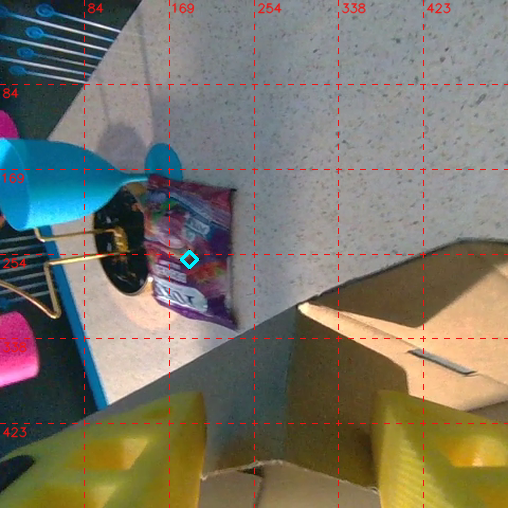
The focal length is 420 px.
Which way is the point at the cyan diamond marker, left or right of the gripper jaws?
Easy: left.
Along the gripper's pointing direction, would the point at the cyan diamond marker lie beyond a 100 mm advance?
Yes
